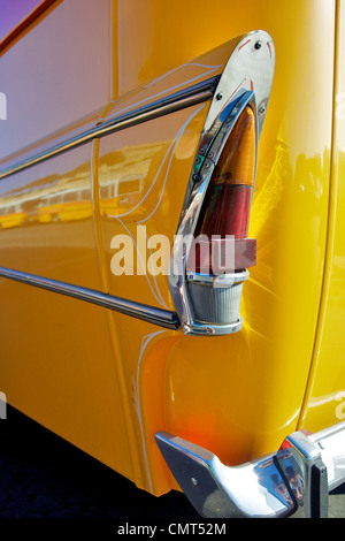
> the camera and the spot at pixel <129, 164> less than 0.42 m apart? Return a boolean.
false
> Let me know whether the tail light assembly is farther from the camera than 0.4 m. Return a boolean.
true
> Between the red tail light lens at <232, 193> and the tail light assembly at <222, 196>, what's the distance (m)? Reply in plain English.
roughly 0.012 m
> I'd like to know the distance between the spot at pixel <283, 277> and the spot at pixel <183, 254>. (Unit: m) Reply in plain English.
Somewhere around 0.127 m.
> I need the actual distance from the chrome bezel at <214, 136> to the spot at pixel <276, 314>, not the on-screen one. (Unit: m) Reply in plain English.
Somewhere around 0.225 m.
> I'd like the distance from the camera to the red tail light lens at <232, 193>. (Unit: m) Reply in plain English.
I'd estimate 0.741 m.
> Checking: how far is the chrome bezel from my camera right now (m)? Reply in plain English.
The camera is 0.721 m from the chrome bezel.
